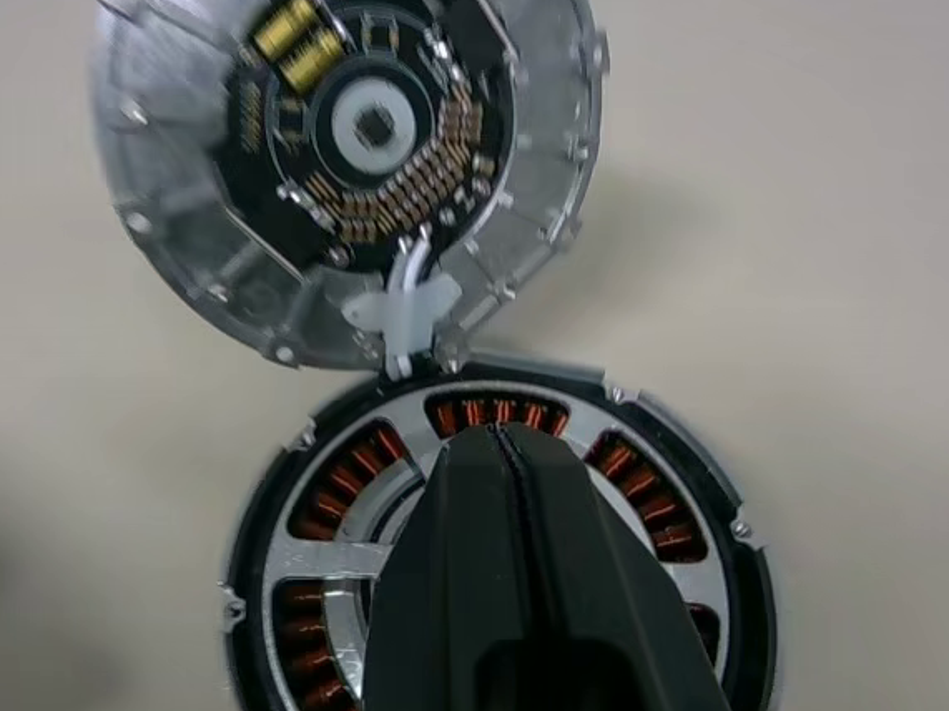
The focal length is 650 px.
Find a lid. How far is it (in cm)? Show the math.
Position in the image: (349, 158)
Edge pixels: (108, 176), (589, 176)
Apparent size = 589 - 108 = 481 px
True size ~ 8.5 cm
Depth = focal length * true size / apparent size = 650 * 8.5 / 481 = 11.5 cm
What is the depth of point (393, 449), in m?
0.116
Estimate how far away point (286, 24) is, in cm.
10.8
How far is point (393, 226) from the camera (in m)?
0.121
